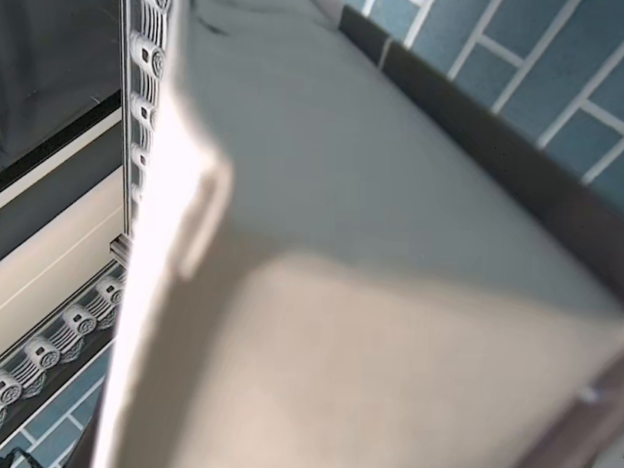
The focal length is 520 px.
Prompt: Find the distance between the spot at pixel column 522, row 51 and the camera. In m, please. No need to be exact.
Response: Looks like 0.43 metres.

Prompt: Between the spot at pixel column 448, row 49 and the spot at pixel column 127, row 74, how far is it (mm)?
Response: It comes to 390 millimetres.

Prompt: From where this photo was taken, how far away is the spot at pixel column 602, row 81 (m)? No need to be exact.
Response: Around 0.42 metres.

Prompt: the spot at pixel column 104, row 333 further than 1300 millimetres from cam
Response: nope

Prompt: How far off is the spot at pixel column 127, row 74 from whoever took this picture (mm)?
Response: It's 661 millimetres away.

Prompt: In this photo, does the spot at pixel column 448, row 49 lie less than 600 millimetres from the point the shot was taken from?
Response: yep

